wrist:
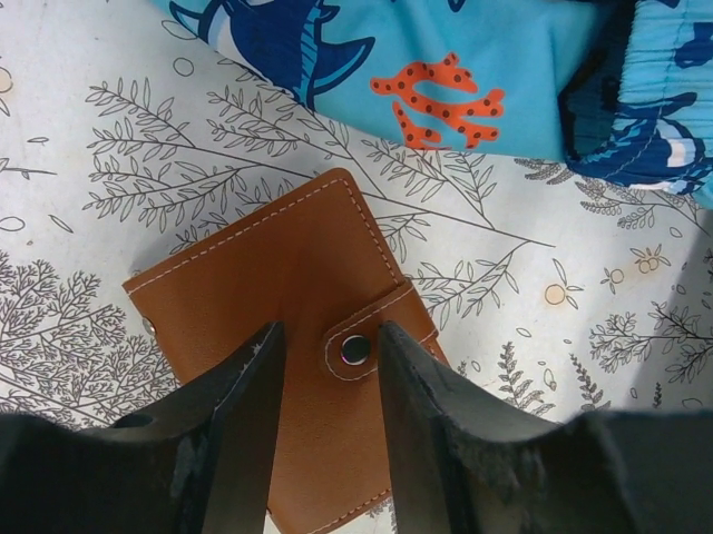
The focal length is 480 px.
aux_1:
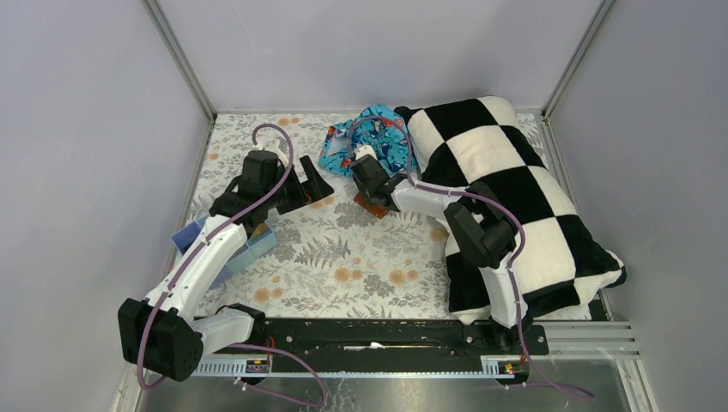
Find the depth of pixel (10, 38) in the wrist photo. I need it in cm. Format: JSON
{"value_cm": 14.1}

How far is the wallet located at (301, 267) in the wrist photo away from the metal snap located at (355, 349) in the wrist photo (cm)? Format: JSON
{"value_cm": 3.0}

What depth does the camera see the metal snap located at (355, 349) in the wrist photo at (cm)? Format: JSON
{"value_cm": 14.9}

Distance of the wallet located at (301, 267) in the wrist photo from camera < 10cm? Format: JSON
{"value": false}

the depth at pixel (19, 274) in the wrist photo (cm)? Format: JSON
{"value_cm": 14.7}

